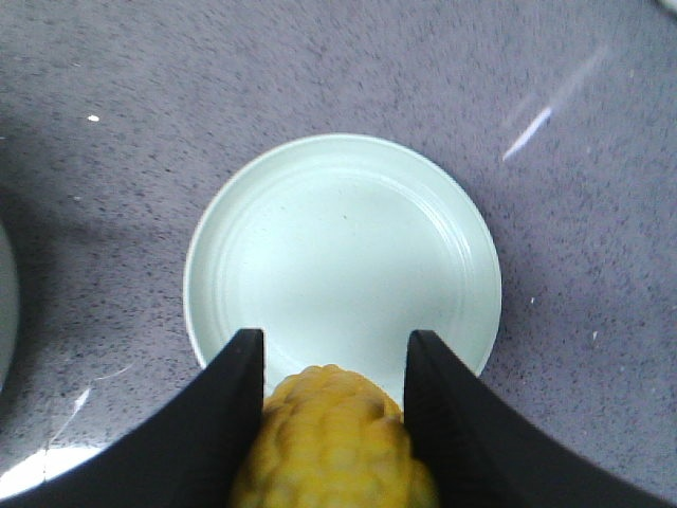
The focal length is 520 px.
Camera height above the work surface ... 351 millimeters
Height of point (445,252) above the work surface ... 18 millimeters
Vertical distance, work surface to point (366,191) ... 15 millimeters
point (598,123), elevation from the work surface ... 0 millimeters
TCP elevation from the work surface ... 227 millimeters
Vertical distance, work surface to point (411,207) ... 17 millimeters
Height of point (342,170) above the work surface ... 19 millimeters
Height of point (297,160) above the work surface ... 25 millimeters
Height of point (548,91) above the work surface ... 0 millimeters
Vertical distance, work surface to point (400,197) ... 18 millimeters
